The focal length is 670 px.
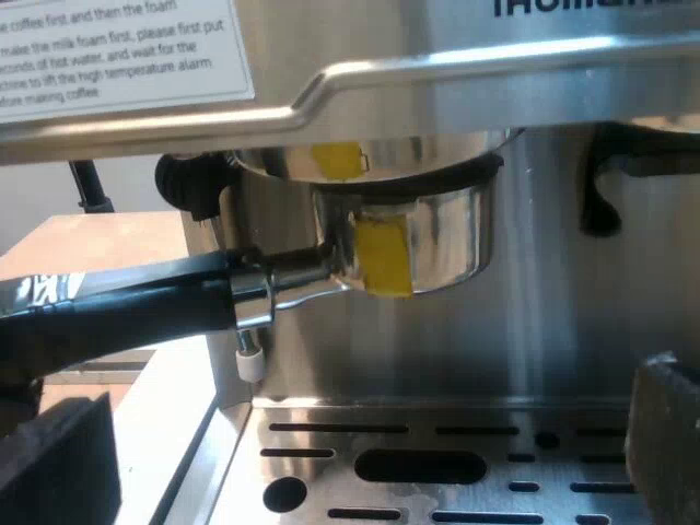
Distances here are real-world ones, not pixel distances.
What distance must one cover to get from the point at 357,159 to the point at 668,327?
183 mm

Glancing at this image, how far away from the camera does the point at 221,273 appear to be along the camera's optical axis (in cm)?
20.5

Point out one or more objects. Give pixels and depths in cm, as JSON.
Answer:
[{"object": "espresso machine", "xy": [569, 328], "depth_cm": 29.1}]

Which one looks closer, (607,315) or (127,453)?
(607,315)

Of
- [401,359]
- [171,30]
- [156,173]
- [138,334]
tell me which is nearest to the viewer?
[171,30]

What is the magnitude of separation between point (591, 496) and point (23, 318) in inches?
8.32

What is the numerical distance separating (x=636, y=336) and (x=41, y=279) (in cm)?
23.2

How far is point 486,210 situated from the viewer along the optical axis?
204 millimetres

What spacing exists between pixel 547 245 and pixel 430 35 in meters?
0.16

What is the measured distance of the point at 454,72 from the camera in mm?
136

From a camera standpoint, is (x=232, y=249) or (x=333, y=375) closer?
(x=232, y=249)

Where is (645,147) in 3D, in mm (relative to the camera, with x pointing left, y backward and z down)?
(-96, -226, -43)

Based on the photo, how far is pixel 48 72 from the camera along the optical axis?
0.15 metres

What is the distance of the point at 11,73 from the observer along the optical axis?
0.15 m

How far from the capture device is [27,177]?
112.7 cm

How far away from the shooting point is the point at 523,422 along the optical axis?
301 millimetres

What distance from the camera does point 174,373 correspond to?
0.37 metres

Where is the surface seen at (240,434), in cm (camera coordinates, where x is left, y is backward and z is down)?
(5.7, -31.7, 7.6)
